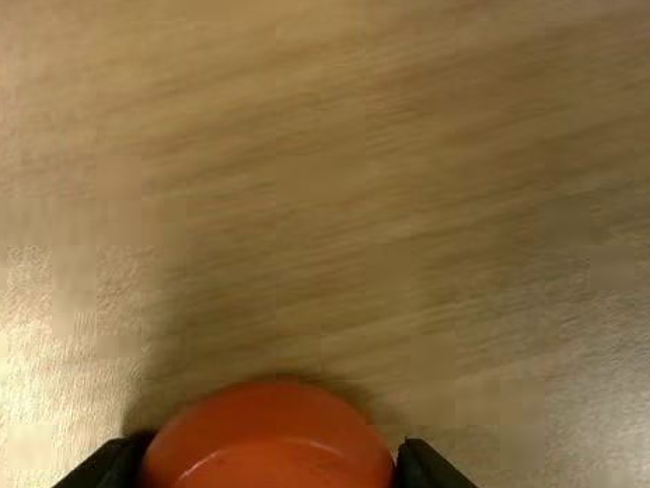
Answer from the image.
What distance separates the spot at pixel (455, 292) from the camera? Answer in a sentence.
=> In camera coordinates, the spot at pixel (455, 292) has a depth of 0.096 meters.
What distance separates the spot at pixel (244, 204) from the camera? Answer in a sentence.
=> The z-distance from the camera to the spot at pixel (244, 204) is 0.088 meters.
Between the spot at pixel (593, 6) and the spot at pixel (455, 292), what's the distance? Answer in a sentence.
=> Taking depth into account, the spot at pixel (593, 6) and the spot at pixel (455, 292) are 0.050 meters apart.
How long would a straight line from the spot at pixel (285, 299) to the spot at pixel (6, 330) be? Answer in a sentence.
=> The distance of the spot at pixel (285, 299) from the spot at pixel (6, 330) is about 0.047 meters.
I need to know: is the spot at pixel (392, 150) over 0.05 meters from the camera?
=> yes
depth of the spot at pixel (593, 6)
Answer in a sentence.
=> In camera coordinates, the spot at pixel (593, 6) has a depth of 0.091 meters.
